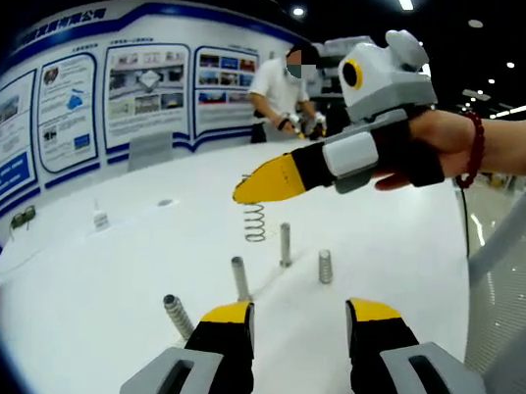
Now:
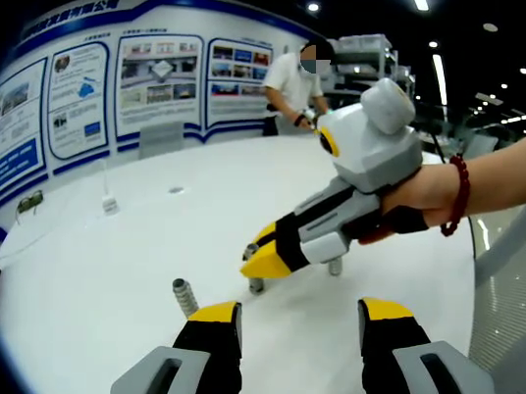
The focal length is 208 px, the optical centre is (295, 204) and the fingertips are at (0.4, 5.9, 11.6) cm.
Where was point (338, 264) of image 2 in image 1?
[329, 271]
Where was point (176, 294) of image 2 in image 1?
[167, 310]
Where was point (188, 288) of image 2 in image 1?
[179, 303]
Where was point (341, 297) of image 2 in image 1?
[332, 304]
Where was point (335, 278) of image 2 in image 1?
[326, 286]
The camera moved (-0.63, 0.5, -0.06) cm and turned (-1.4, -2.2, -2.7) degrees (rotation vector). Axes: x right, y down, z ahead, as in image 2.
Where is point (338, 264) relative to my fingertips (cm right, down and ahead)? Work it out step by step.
Same point in image 1: (329, 271)
Lens distortion: small
Without the rotation = (329, 271) rotated by (1.4, 2.2, 2.7) degrees = (334, 268)
Disparity in x = 334 − 338 = -4 px, too small to triangulate
Estimated depth ≈ 24.0 cm
Right of the camera ≈ 5.1 cm
Down from the camera ≈ 7.2 cm
Offset = (right, down, depth) − fingertips = (5.1, 7.2, 24.0) − (0.4, 5.9, 11.6) = (4.7, 1.3, 12.4) cm
Is that point where the fingertips would close? no
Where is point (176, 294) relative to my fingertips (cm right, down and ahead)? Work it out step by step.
Same point in image 1: (167, 310)
Lens distortion: too large to triangulate
Estimated depth ≈ 13.3 cm
Right of the camera ≈ -9.4 cm
Down from the camera ≈ 7.1 cm
Offset = (right, down, depth) − fingertips = (-9.4, 7.1, 13.3) − (0.4, 5.9, 11.6) = (-9.8, 1.2, 1.7) cm
Is that point where the fingertips would close? no
